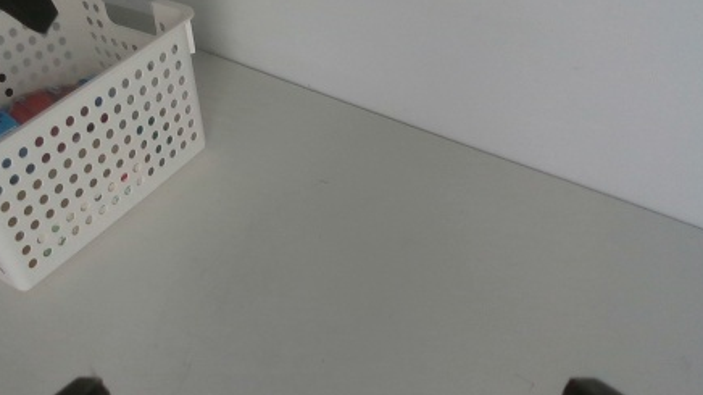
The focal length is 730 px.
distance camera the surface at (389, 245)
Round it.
around 61 cm
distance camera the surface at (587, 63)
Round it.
around 58 cm
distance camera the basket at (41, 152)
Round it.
around 55 cm
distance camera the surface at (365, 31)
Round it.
around 70 cm
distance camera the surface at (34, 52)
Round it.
around 72 cm
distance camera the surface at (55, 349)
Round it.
around 54 cm
